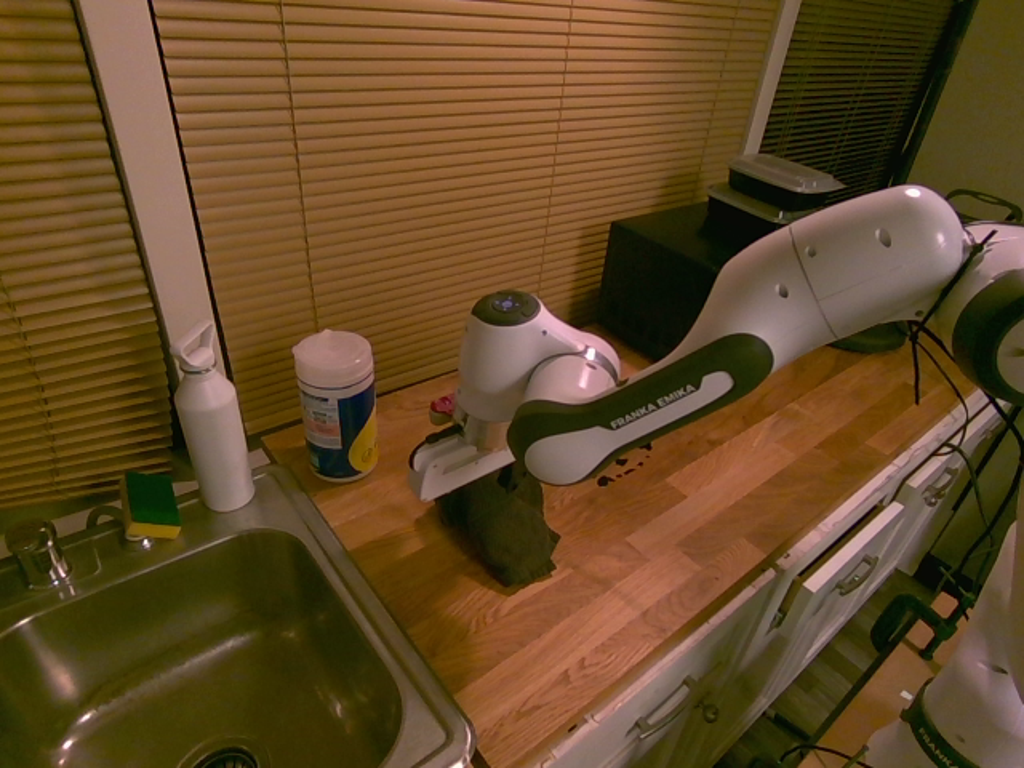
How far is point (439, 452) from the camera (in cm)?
73.2
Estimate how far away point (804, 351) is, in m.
0.557
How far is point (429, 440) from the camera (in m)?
0.721
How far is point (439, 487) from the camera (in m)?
0.765
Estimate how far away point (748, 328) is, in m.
0.534
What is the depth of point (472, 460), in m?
0.776
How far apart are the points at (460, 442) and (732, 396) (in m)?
0.324
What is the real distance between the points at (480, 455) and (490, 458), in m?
0.018
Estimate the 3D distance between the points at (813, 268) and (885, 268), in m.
0.051
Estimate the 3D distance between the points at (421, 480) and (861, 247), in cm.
50.2
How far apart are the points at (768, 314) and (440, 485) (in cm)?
41.9
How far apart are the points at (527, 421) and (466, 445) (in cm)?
16.0
